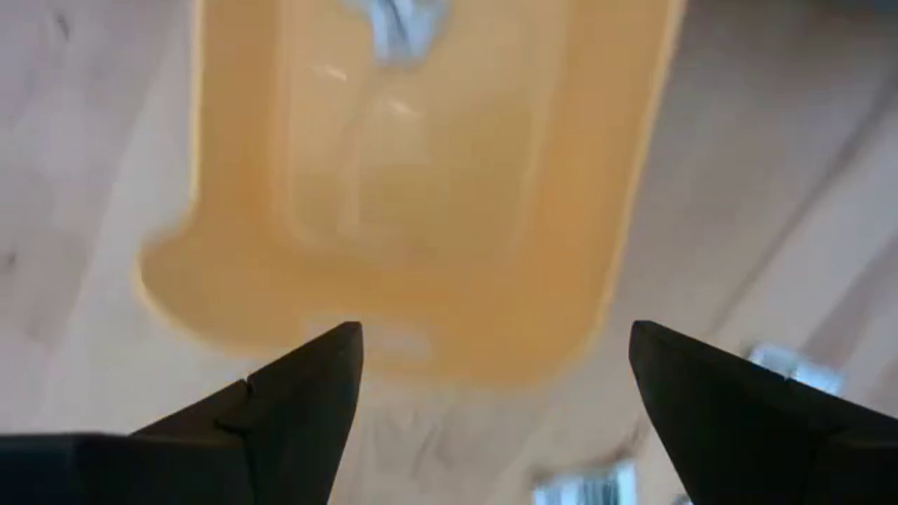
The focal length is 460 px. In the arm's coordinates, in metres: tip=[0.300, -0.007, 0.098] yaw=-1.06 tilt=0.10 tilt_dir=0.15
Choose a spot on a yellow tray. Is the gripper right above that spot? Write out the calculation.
Yellow tray: pixel (413, 190)
Where the gripper would land: (468, 243)
Gap right in the picture ≈ -0.024 m
Gap up in the picture ≈ 0.024 m
Picture right, in the arm's axes = (cos(yaw), sin(yaw)) = (cos(-1.06), sin(-1.06)) = (0.489, -0.872)
Picture up, in the arm's axes = (-sin(yaw), cos(yaw)) = (0.872, 0.489)
Move = gap right × picture right + gap up × picture up = -0.024 × (0.489, -0.872) + 0.024 × (0.872, 0.489) = (0.009, 0.033) m
Target = tip + move = (0.300, -0.007) + (0.009, 0.033) = (0.309, 0.026) m
Length of the move = √(0.009² + 0.033²) = 0.034 m
Lined up (within 0.02 m)? 0.034 ≥ 0.02, so no
